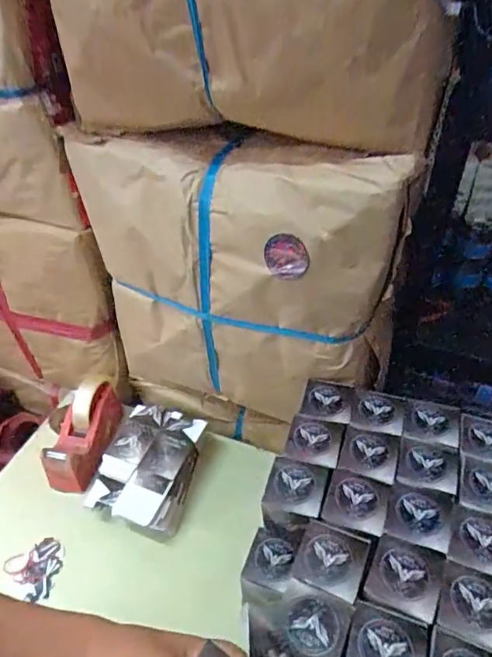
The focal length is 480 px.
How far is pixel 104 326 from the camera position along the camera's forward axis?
0.747 meters

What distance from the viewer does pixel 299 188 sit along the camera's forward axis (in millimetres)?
468

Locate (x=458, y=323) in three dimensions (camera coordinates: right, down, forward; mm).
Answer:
(346, -8, 774)

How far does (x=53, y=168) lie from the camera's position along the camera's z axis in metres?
0.590

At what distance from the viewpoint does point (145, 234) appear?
584 mm

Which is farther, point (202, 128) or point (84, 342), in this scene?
point (84, 342)

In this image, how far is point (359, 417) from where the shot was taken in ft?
1.825

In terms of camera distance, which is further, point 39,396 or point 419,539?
point 39,396

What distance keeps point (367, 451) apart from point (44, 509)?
48.6 centimetres

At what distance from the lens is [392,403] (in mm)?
575

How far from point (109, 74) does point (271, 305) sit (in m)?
0.328

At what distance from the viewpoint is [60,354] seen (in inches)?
32.44

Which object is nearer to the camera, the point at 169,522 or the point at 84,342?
the point at 169,522

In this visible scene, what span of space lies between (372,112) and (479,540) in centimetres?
40.5

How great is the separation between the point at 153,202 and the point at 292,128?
0.585ft

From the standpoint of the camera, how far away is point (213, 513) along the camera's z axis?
0.685 meters

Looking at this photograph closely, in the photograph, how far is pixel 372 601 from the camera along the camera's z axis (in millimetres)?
409

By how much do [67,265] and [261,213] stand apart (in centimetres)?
34.3

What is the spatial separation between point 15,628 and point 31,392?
736 millimetres

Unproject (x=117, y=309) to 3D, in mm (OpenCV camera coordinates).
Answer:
(-188, -28, 697)

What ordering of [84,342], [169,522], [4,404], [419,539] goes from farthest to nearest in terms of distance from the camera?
[4,404]
[84,342]
[169,522]
[419,539]

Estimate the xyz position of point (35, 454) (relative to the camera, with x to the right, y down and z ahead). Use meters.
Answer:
(-0.346, 0.207, 0.780)

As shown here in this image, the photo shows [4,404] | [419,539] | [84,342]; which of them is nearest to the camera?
[419,539]
